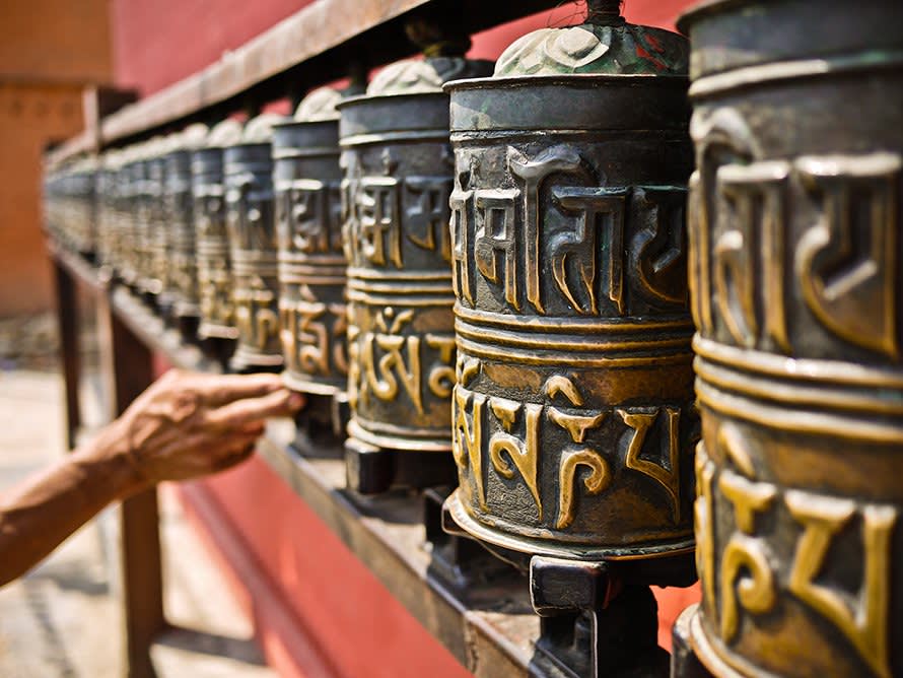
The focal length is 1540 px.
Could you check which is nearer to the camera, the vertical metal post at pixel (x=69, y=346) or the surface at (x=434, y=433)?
The surface at (x=434, y=433) is nearer.
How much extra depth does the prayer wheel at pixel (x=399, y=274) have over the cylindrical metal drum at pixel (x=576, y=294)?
Something like 20.4cm.
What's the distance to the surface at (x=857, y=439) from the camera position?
It's roughly 61.3cm from the lens.
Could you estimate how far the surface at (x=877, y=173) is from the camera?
Roughly 59.5cm from the viewpoint.
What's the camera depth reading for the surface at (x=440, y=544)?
It's roughly 98.4cm from the lens.
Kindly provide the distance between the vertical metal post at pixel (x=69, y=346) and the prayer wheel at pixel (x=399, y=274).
approx 380.8cm
